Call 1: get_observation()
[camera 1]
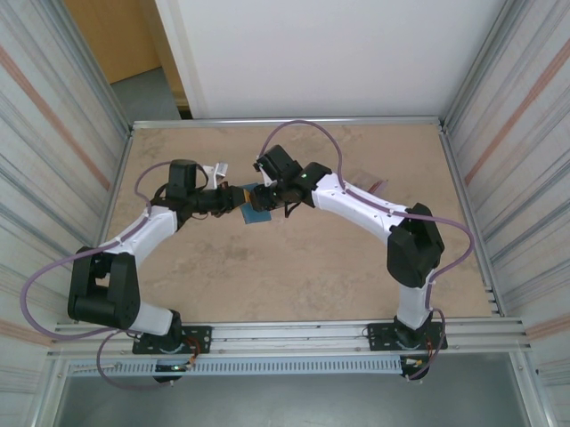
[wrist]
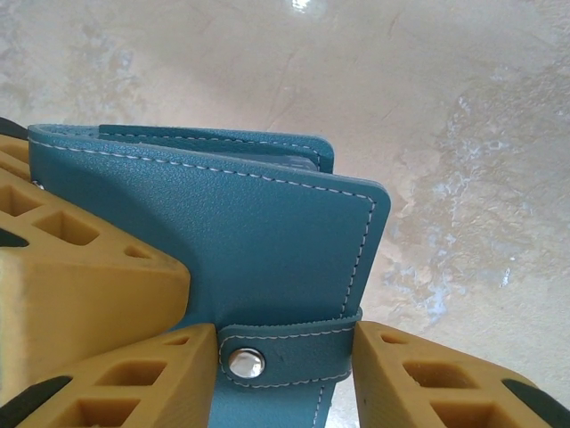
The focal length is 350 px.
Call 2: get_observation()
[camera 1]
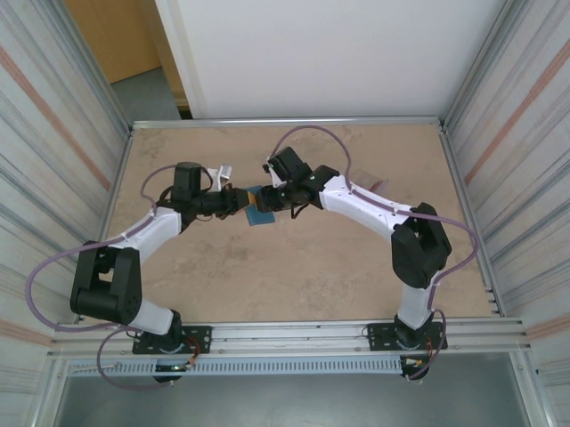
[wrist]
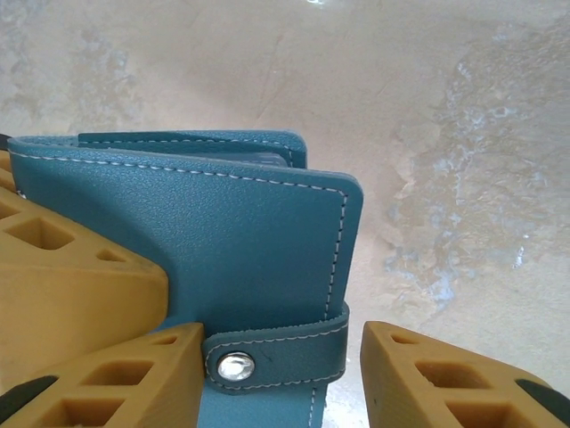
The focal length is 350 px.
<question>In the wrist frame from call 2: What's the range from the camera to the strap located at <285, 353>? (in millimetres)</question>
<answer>85 mm</answer>
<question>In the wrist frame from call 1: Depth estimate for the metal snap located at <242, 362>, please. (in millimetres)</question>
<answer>89 mm</answer>
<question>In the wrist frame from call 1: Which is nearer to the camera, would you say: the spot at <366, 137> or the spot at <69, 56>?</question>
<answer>the spot at <366, 137></answer>
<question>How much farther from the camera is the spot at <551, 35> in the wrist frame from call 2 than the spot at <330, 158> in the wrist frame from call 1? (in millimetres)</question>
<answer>107 mm</answer>
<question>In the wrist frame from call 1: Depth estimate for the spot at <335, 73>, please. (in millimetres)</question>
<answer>254 mm</answer>
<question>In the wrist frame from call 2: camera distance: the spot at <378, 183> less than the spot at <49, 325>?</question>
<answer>no</answer>
